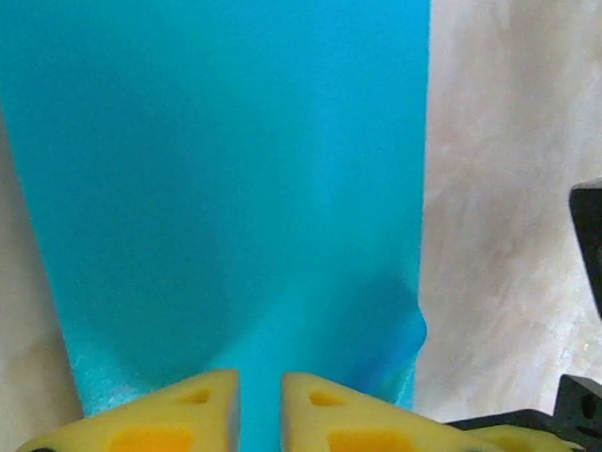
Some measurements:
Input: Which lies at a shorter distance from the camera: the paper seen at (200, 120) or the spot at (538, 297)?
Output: The paper seen at (200, 120)
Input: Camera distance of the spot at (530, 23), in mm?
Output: 159 millimeters
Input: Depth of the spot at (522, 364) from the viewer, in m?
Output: 0.244 meters
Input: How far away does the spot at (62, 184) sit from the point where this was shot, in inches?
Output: 2.9 inches
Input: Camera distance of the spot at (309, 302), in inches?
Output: 4.8 inches
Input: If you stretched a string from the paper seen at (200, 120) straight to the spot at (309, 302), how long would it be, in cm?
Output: 5.3 centimeters
